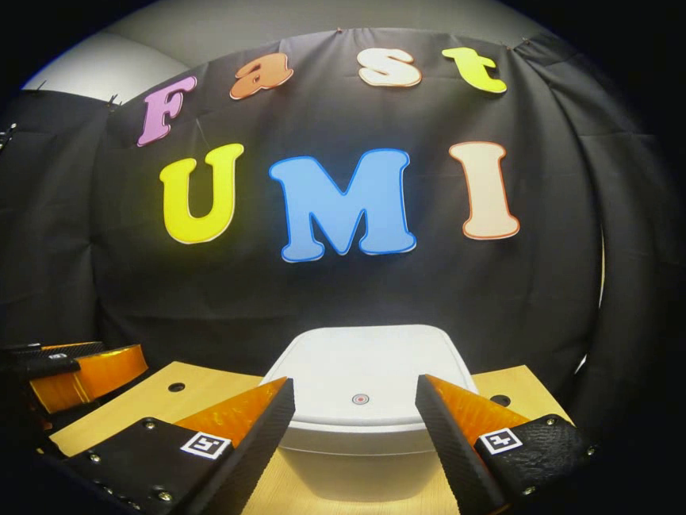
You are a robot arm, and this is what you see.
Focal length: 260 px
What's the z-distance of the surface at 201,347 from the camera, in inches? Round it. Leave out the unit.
26
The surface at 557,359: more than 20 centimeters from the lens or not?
Yep
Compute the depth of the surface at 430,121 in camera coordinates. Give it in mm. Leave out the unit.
551
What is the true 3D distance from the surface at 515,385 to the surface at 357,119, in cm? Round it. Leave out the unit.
89
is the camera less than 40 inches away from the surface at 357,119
Yep
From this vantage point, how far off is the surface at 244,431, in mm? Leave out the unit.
79
